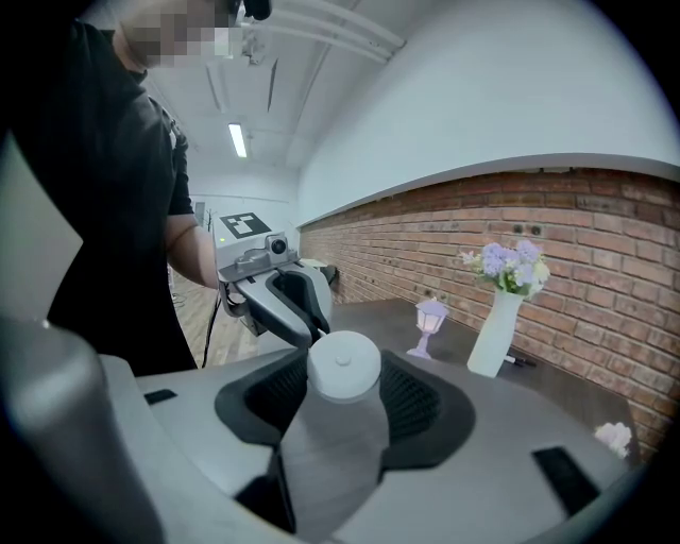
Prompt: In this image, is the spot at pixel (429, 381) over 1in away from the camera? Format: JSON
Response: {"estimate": true}

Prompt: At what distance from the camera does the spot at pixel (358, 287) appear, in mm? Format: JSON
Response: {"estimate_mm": 1475}

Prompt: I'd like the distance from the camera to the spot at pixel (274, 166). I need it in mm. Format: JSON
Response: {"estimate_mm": 3654}

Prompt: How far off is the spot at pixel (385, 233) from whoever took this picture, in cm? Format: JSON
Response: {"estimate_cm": 114.4}

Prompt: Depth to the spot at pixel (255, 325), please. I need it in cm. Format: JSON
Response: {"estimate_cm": 18.7}

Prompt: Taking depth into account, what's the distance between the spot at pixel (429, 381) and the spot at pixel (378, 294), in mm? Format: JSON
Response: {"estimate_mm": 1173}

